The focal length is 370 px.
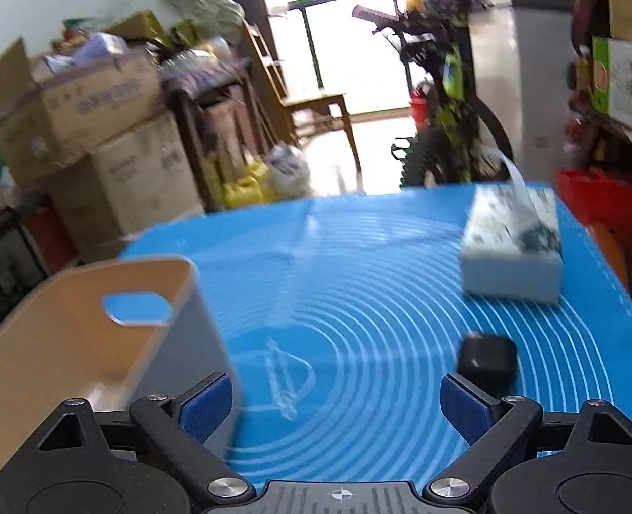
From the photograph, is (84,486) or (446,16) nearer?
(84,486)

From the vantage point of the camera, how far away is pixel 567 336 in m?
0.245

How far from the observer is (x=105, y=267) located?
26.8cm

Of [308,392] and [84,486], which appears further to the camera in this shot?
[308,392]

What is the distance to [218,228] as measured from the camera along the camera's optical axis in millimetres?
568

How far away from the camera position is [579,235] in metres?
0.350

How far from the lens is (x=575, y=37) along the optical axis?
79.9 cm

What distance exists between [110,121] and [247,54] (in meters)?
1.048

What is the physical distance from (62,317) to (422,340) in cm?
31.8

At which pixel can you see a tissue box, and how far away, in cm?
(515, 251), 27.2 cm

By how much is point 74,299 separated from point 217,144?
1264mm

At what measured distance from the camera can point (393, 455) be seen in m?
0.208

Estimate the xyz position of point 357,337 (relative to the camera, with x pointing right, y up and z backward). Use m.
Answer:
(0.034, -0.066, -0.306)

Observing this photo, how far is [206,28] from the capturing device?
58.85 inches

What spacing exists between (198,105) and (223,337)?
1.207 metres

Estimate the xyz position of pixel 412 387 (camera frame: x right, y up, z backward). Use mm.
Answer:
(68, -92, -250)

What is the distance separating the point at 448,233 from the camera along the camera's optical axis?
1.348 feet

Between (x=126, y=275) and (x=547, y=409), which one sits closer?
(x=547, y=409)

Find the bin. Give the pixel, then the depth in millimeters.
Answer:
[92,321], 295 millimeters

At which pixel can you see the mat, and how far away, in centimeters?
[369,291], 35.4 centimeters
